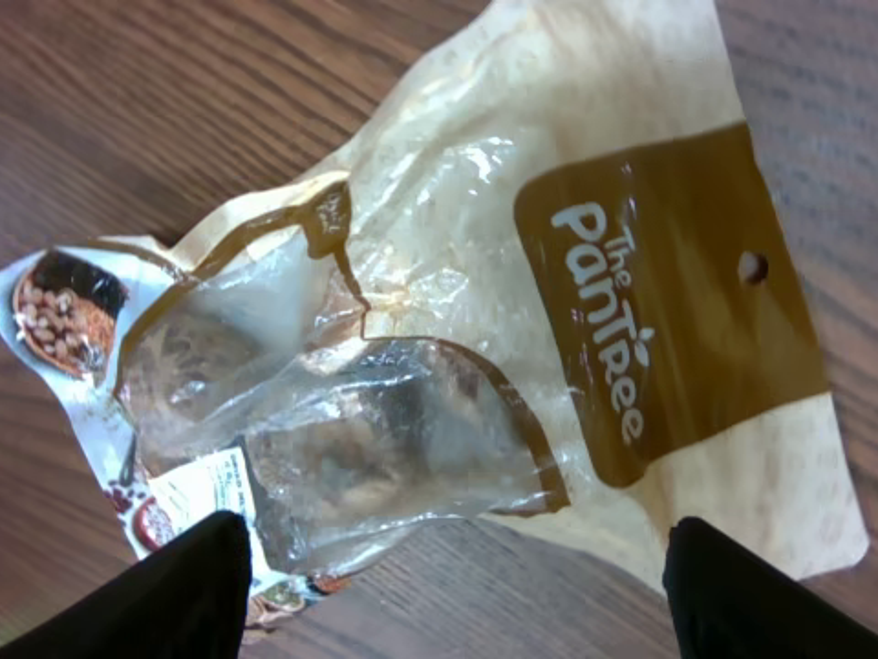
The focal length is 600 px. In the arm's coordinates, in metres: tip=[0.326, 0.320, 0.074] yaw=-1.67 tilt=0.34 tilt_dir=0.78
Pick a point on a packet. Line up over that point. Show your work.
Packet: pixel (458, 330)
Where the gripper would land: (525, 416)
Offset right in the picture ≈ -0.018 m
Offset up in the picture ≈ 0.020 m
Picture right, in the arm's axes = (cos(yaw), sin(yaw)) = (cos(-1.67), sin(-1.67)) = (-0.099, -0.995)
Picture up, in the arm's axes = (-sin(yaw), cos(yaw)) = (0.995, -0.099)
Move = offset right × picture right + offset up × picture up = -0.018 × (-0.099, -0.995) + 0.020 × (0.995, -0.099) = (0.022, 0.016) m
Goal = tip + move = (0.326, 0.320) + (0.022, 0.016) = (0.348, 0.336) m
Distance to move = √(0.022² + 0.016²) = 0.027 m
Already lined up (within 0.02 m)? 0.027 ≥ 0.02, so no
